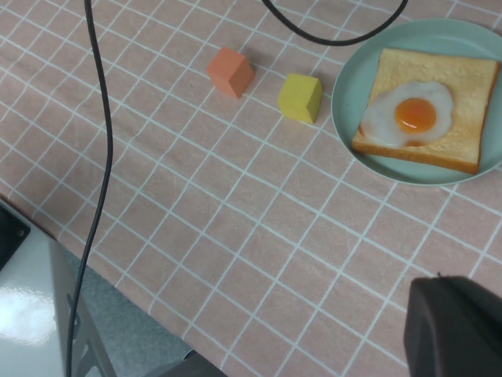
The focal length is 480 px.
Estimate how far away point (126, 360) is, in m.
1.323
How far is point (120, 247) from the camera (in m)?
0.525
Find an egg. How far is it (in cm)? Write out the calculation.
Location: (406, 119)
Opposite edges: (362, 117), (451, 111)
Apparent size = sqrt((451 - 362)^2 + (117 - 111)^2) = 89 px
Actual size: about 8.1 cm
Distance from the camera = focal length * actual size / apparent size = 480 * 8.1 / 89 = 43.7 cm
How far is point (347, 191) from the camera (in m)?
0.477
